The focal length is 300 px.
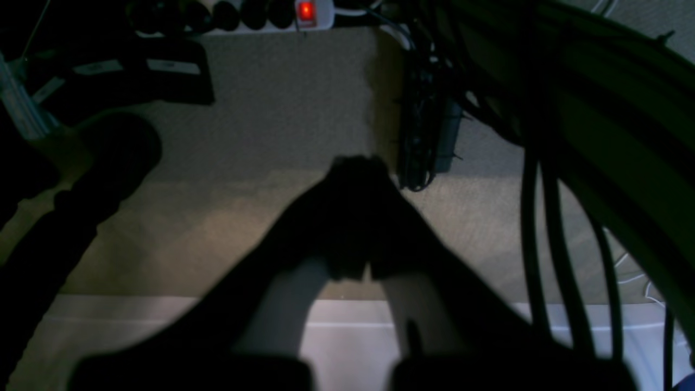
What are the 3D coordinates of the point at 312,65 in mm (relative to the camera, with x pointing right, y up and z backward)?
(-79, 260, -576)

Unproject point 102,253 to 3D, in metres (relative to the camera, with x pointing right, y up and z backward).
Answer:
(-0.823, -0.179, -0.959)

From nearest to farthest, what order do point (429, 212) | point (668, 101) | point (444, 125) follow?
point (668, 101) < point (444, 125) < point (429, 212)

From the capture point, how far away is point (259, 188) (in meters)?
0.772

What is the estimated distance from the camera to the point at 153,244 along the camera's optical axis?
925 mm

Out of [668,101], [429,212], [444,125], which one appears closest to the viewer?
[668,101]

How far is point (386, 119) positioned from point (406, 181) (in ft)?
0.470

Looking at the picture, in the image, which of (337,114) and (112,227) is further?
(112,227)

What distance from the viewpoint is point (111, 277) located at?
1047 millimetres

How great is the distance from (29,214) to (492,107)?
1.215 meters

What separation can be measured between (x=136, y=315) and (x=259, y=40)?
106.9 cm

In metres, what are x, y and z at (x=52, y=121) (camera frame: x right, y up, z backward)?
(-0.665, 0.172, -0.642)

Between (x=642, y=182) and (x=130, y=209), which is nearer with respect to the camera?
(x=642, y=182)

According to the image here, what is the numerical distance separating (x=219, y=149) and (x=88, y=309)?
0.913 metres

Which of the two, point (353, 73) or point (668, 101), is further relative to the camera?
point (353, 73)

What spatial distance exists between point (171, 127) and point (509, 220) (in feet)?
2.920

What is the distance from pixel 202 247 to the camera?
93.1 cm

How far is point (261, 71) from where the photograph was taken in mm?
586

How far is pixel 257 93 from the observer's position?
2.013 feet

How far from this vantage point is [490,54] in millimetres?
219

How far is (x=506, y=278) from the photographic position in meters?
0.982

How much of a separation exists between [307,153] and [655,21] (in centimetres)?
74.9

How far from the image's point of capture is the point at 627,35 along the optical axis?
0.141 metres
